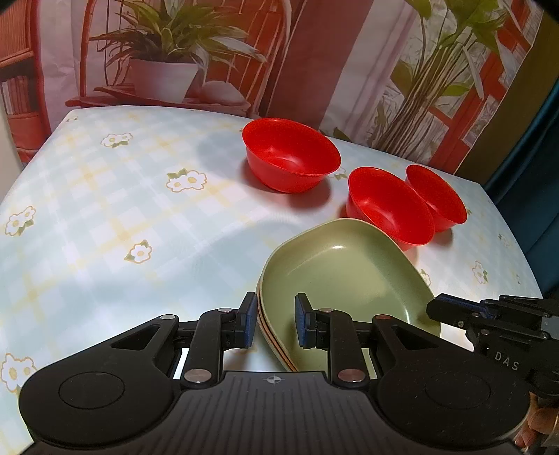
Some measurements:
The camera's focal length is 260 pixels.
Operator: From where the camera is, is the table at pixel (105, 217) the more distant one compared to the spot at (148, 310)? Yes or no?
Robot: yes
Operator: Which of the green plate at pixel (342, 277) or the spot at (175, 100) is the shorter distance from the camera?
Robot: the green plate at pixel (342, 277)
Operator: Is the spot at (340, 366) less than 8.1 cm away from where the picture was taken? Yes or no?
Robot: yes
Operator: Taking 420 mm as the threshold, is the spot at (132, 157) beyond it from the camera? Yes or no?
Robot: no
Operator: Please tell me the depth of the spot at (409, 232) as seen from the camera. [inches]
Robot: 10.4 in
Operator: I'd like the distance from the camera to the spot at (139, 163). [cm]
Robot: 24.9 cm
